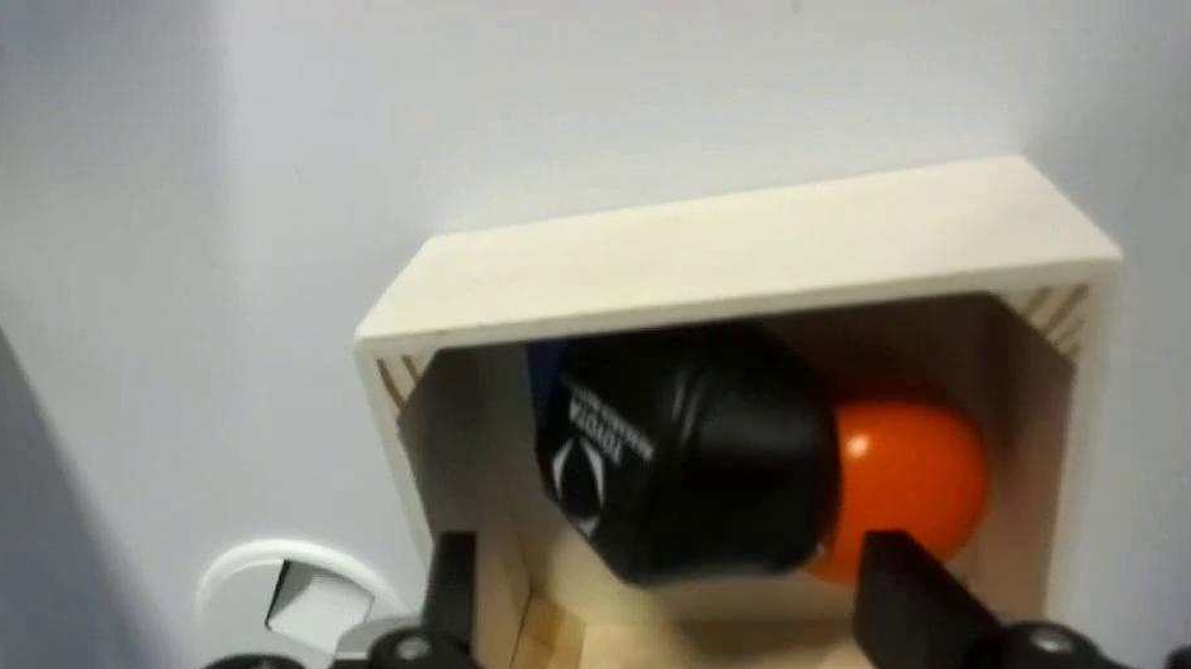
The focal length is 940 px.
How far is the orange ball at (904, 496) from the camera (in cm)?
19.1
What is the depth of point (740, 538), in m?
0.191
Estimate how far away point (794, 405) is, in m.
0.185
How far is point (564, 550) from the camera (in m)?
0.277
